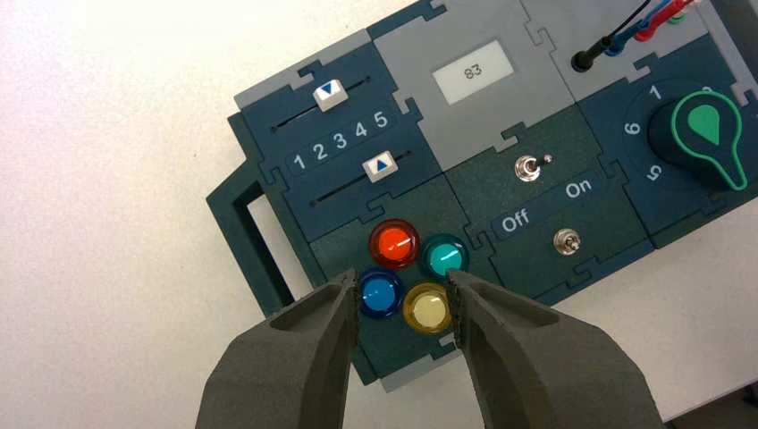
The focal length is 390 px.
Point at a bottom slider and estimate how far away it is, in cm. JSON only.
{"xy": [379, 166], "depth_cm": 24.7}
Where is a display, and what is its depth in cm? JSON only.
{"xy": [473, 72], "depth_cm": 25.6}
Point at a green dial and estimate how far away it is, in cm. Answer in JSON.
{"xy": [706, 134], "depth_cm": 23.1}
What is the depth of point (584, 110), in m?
0.253
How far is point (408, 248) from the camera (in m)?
0.244
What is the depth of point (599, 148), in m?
0.253
